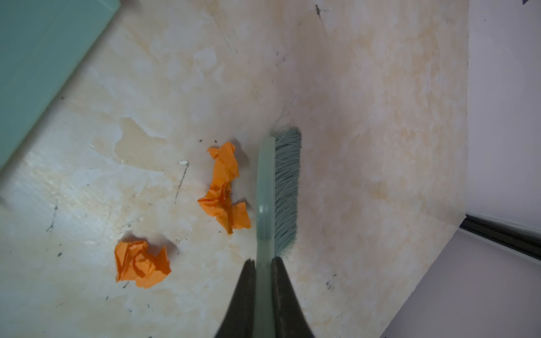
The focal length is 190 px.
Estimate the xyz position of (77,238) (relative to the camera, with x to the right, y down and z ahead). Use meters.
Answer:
(-0.130, 0.052, 0.133)

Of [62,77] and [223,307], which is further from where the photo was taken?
[223,307]

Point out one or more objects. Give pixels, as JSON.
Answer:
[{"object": "brush", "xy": [281, 190]}]

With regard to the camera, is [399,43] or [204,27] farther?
[399,43]

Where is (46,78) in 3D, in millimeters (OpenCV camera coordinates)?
(-126, -45, 110)

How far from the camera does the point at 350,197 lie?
26.0 centimetres

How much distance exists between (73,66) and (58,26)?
0.065ft

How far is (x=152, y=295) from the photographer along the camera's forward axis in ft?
0.543

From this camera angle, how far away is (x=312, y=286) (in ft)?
0.860

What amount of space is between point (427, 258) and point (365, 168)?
0.350 metres

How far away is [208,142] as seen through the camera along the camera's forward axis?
0.160 m

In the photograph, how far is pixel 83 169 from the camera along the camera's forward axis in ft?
0.416

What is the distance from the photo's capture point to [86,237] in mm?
135

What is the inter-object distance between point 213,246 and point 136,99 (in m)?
0.133

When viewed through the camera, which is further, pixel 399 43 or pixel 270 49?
pixel 399 43

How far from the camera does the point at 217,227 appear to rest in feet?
0.591

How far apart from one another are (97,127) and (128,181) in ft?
0.129

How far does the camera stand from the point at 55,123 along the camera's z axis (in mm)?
116
